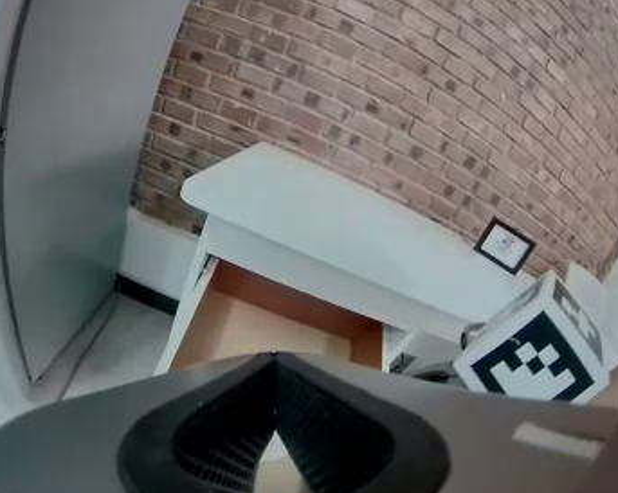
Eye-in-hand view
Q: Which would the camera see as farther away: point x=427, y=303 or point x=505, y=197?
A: point x=505, y=197
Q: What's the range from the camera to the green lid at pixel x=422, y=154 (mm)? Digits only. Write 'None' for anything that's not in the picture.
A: None
